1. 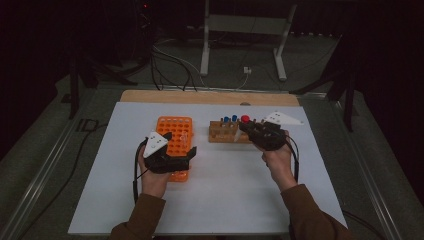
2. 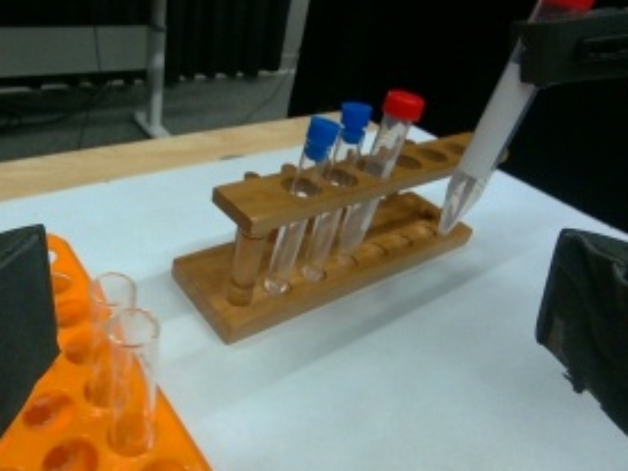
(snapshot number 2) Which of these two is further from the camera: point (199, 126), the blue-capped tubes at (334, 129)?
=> point (199, 126)
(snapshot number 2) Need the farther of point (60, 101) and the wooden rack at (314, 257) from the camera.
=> point (60, 101)
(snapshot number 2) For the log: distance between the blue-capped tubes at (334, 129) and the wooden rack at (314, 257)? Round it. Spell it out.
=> four inches
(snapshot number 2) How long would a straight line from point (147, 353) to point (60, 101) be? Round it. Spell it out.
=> eighty-four inches
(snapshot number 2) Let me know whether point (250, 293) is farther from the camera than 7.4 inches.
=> yep
